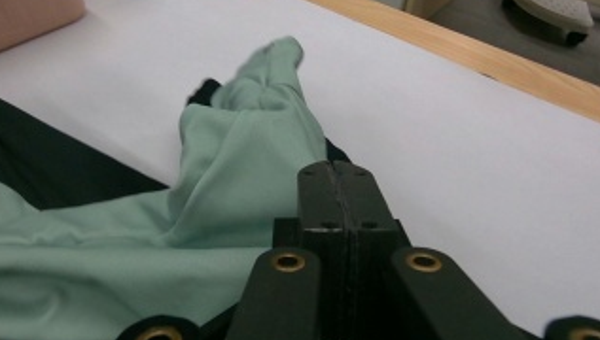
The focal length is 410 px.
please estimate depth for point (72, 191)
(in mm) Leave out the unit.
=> 238
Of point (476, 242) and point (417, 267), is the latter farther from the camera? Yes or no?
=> no
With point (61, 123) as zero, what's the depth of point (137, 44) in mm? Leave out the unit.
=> 80
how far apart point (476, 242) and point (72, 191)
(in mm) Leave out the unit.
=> 250
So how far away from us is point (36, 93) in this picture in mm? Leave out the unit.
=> 346
